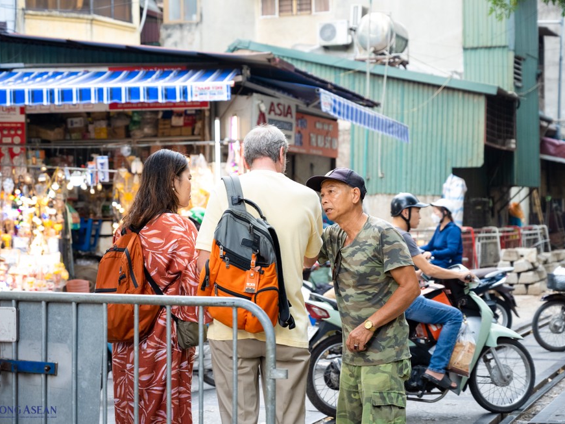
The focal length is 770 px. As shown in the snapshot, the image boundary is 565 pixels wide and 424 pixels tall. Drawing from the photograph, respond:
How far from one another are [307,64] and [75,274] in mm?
8479

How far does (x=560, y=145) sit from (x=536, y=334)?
48.4 ft

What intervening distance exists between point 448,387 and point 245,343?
281 cm

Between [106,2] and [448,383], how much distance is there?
595 inches

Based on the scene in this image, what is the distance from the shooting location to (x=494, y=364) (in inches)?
254

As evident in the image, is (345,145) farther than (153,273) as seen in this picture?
Yes

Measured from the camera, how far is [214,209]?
3.90 meters

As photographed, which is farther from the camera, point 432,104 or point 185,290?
point 432,104

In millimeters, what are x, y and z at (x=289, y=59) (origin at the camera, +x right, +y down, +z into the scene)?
(156, -3345, 16876)

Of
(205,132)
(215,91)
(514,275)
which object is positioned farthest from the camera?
(514,275)

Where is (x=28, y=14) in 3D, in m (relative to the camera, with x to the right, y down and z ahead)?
(-5.77, -4.47, 17.40)

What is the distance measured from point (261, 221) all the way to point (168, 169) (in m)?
0.75

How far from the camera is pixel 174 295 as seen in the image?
3.78m

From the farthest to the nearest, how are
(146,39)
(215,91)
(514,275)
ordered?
(146,39) > (514,275) > (215,91)

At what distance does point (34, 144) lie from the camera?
10479 millimetres

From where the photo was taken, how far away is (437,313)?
604cm

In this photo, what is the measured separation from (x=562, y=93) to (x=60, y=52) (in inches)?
858

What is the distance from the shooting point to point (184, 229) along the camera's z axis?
4.20 metres

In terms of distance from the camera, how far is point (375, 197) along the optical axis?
1773 cm

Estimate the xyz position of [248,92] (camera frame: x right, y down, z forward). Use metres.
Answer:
(-0.48, -1.68, 10.81)

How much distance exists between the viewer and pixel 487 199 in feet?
71.5

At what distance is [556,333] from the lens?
954 cm
